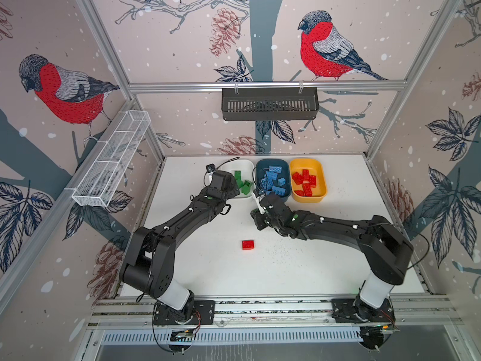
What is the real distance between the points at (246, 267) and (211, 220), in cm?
32.0
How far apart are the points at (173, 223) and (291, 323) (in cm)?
54.1
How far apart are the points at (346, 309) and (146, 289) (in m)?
0.65
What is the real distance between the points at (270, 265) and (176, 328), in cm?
37.9
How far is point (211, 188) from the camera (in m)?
0.70
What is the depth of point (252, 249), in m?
0.89
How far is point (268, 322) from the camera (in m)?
0.73
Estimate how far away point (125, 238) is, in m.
0.95
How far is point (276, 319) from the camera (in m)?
0.73
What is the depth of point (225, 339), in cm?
70.6
